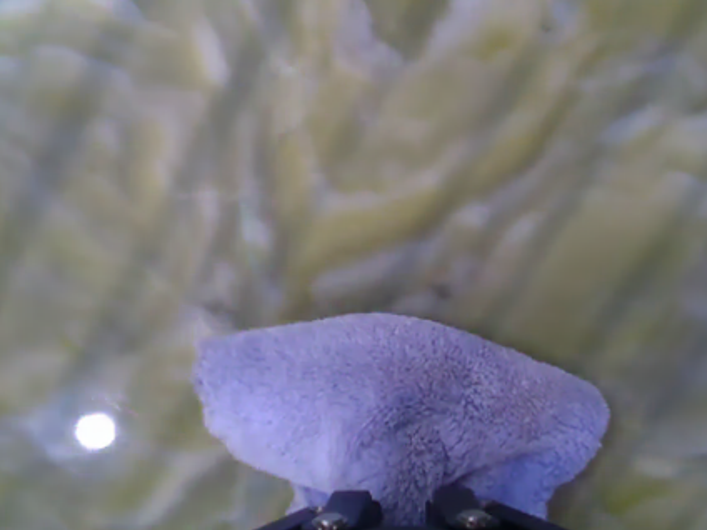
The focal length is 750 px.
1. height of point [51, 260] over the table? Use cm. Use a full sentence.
Point [51, 260] is 0.0 cm above the table.
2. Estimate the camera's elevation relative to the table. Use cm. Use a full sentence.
The camera is 26.2 cm above the table.
